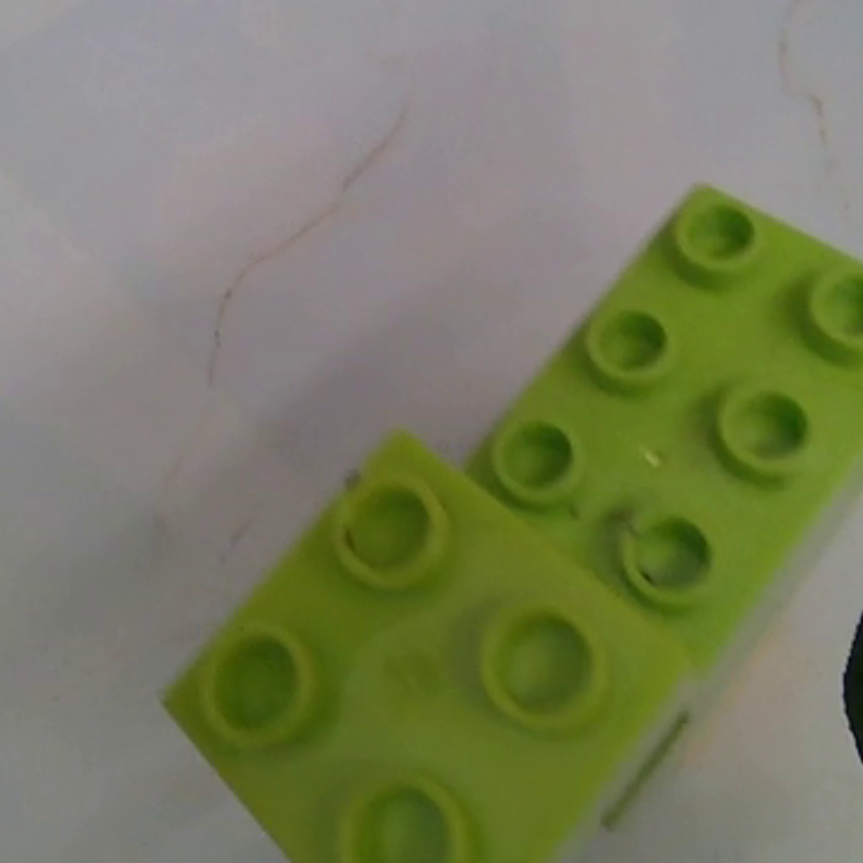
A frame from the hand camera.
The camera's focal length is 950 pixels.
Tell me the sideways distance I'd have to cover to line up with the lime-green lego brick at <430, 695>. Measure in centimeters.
0.4 centimeters right
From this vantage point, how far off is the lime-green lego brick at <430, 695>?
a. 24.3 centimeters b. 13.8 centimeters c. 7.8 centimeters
c.
